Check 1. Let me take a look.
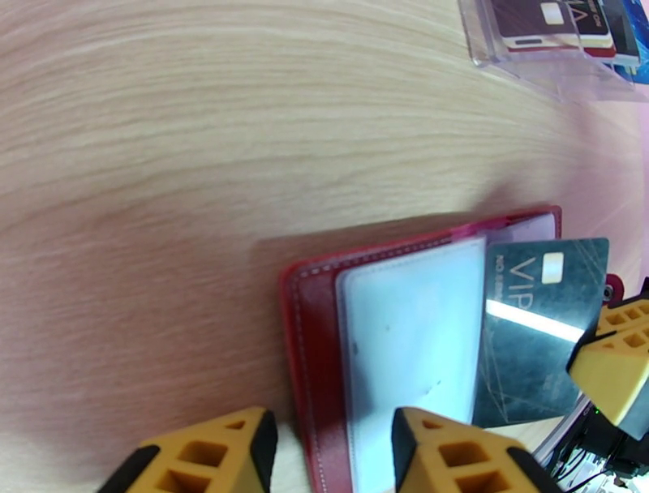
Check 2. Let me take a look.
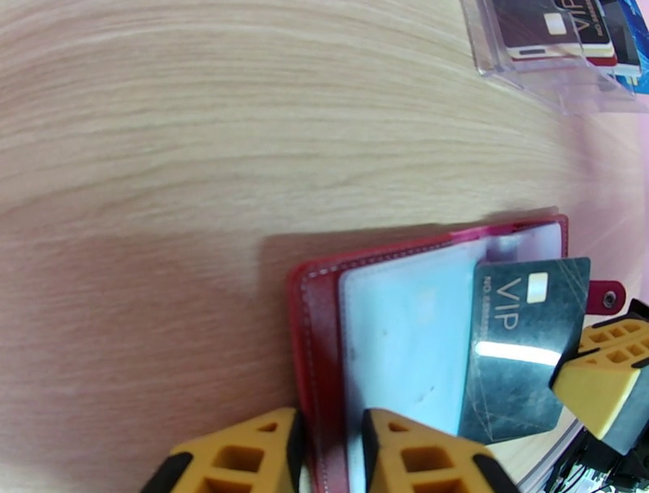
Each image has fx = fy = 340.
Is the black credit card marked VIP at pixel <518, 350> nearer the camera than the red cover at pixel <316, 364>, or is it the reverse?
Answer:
Going with the red cover.
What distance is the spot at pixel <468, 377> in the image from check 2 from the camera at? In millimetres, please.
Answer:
Estimated at 117 mm.
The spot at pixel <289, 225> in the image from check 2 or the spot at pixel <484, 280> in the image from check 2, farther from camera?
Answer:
The spot at pixel <484, 280> in the image from check 2, by depth.
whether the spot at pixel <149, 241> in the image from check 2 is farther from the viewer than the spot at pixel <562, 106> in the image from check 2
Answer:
Nope.
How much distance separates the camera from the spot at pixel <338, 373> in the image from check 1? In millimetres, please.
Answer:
Depth: 90 mm.
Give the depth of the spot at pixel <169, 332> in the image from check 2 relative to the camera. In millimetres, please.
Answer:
It's about 74 mm away.
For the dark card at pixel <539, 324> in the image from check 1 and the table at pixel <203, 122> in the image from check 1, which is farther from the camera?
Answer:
Looks like the dark card.
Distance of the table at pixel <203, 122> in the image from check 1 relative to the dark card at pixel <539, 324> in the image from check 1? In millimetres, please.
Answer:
That's roughly 132 mm.
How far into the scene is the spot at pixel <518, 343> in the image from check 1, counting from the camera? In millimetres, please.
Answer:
It's 114 mm away.
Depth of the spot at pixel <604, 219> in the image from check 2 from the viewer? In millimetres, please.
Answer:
Depth: 208 mm.
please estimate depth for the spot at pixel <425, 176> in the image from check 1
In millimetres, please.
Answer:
Roughly 105 mm from the viewpoint.
